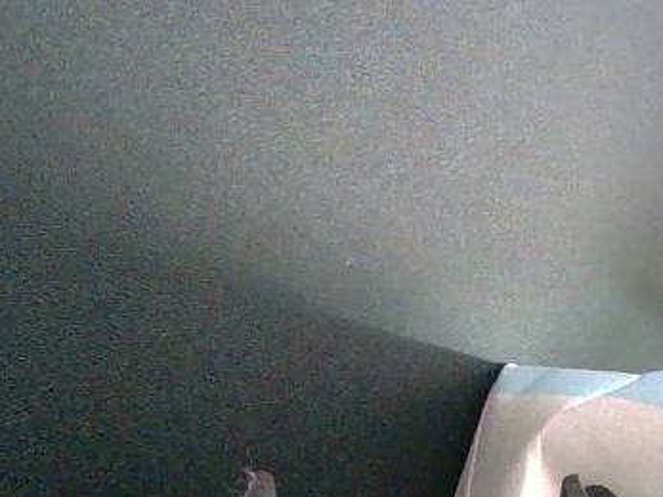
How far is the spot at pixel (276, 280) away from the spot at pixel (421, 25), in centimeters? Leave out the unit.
5
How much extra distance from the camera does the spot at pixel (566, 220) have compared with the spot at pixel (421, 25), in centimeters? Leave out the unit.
5
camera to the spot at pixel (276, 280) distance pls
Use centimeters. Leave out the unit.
11
